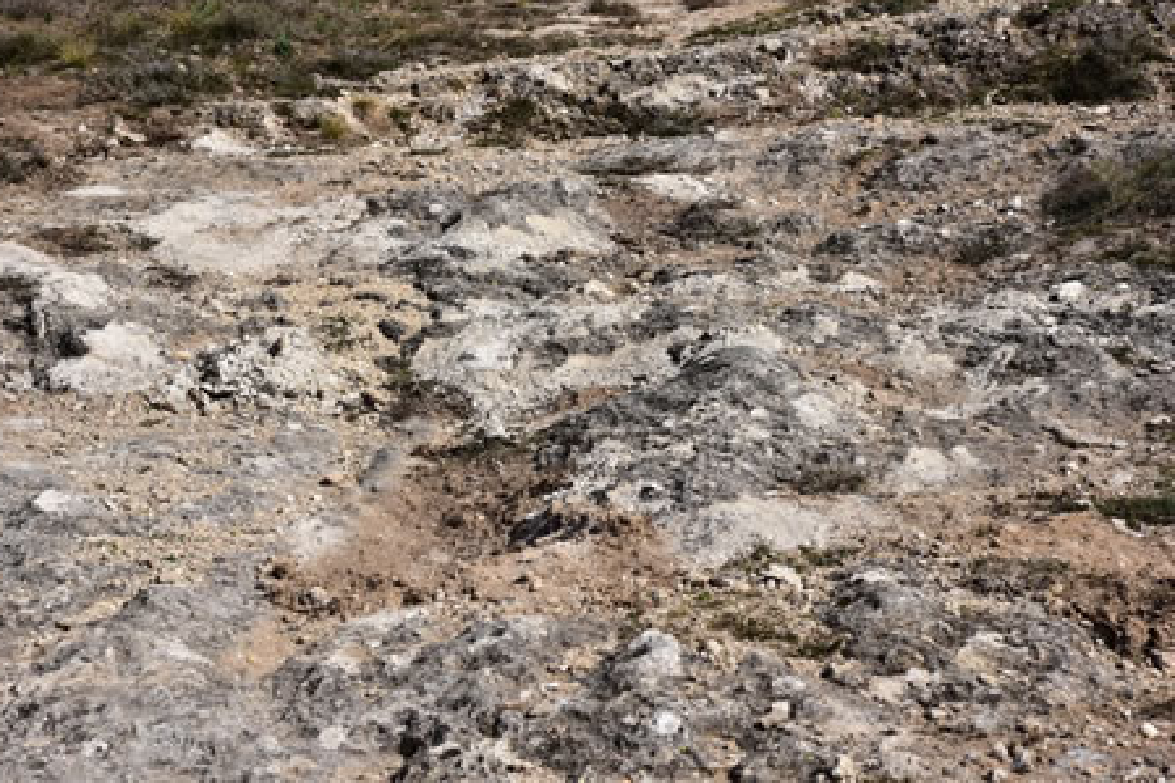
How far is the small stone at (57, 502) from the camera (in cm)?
792.2
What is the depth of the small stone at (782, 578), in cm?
708.6
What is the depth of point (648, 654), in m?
6.256
